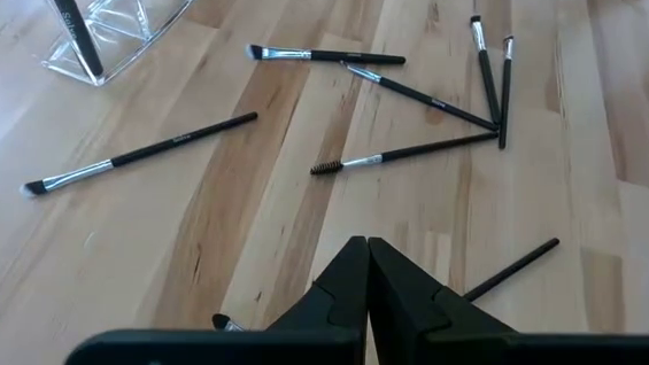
distance from camera to the point at (51, 324)? Roughly is fine.
Approx. 20 centimeters
How far from the camera would you say the point at (33, 15) is? Roughly is fine.
Approx. 31 centimeters
What's the camera depth reading for the point at (277, 28)? Roughly is fine.
Approx. 33 centimeters
Estimate depth: the point at (611, 187). Roughly is fine.
Approx. 28 centimeters
